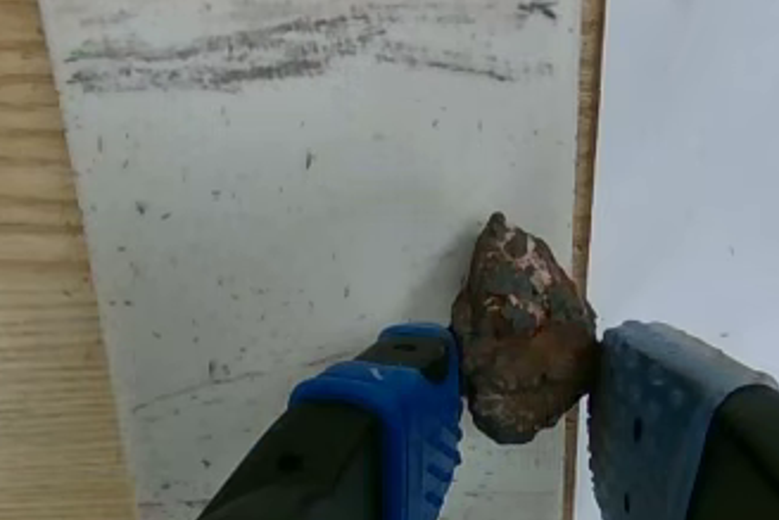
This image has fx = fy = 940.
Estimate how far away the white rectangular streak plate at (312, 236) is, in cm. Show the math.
Actual size ≈ 5.9 cm
Edges: (77, 179), (576, 160)
Apparent size = √((576 − 77)² + (179 − 160)²) = 499 px
Depth = focal length × actual size / apparent size = 940 × 5.9 / 499 = 11.1 cm
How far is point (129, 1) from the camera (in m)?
0.100
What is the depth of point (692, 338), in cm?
13.4
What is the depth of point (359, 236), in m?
0.114
